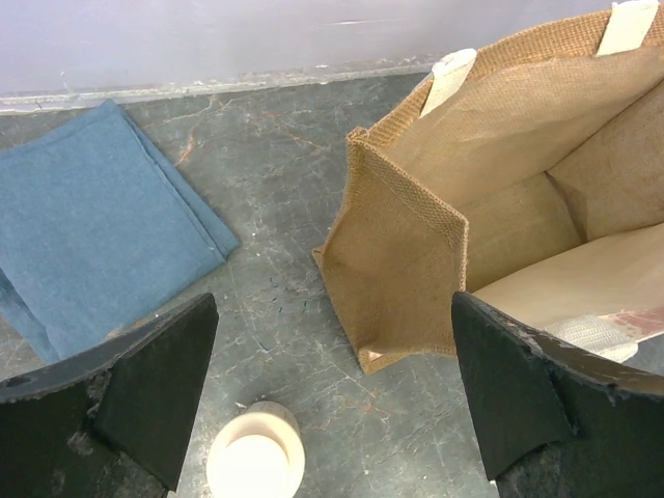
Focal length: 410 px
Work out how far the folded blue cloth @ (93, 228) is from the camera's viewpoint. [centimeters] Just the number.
41.6
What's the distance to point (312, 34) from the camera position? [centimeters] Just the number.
47.3
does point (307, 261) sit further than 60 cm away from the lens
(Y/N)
N.
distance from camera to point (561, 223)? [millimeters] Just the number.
515
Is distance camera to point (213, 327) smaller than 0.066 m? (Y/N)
N.
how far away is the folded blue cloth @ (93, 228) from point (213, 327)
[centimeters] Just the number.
34.5
